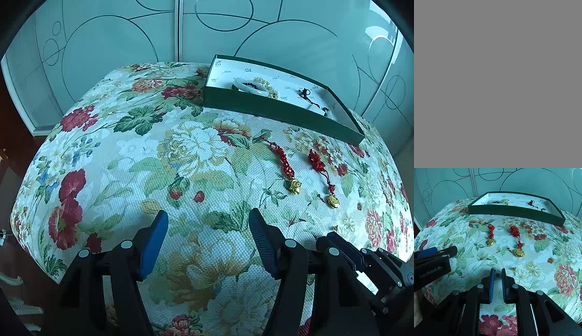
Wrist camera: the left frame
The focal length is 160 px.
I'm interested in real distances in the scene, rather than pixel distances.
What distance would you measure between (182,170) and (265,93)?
7.93 inches

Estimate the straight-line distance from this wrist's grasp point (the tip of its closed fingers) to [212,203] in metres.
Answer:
0.016

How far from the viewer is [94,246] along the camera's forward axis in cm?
10.9

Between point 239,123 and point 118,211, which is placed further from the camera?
point 239,123

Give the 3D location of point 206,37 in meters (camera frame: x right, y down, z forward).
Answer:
(-0.007, -0.371, 0.315)

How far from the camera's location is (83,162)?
15.9 cm

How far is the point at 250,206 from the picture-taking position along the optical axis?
0.476ft

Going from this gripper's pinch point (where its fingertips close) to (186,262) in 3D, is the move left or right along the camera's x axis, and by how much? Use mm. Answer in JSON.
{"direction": "left", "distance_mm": 18}

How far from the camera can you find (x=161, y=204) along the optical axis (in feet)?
0.459

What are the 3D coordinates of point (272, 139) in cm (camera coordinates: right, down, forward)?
(8.7, -4.6, 19.9)

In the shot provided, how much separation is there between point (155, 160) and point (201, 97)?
142 mm

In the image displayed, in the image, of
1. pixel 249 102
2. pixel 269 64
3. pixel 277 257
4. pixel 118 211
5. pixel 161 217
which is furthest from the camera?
pixel 269 64

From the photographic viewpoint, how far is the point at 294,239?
128 millimetres

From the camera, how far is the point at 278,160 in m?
0.180

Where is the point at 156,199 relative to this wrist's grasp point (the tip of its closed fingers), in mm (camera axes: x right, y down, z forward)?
(-49, -10, 12)

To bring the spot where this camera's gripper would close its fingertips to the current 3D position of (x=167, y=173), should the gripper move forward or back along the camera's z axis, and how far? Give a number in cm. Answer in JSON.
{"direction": "forward", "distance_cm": 2.8}

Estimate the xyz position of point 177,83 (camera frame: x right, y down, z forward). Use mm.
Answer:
(-60, -173, 269)

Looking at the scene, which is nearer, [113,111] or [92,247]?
[92,247]

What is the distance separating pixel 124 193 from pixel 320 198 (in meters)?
0.217

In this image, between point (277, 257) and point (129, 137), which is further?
point (129, 137)

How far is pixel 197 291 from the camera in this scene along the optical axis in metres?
0.100

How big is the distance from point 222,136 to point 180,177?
0.254ft

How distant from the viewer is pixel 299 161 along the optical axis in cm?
18.2

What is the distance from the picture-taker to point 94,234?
0.378 feet

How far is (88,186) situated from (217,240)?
0.498 ft

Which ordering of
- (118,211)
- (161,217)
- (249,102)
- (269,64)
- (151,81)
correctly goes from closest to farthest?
(161,217), (118,211), (249,102), (151,81), (269,64)

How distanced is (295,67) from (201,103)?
1.159 ft
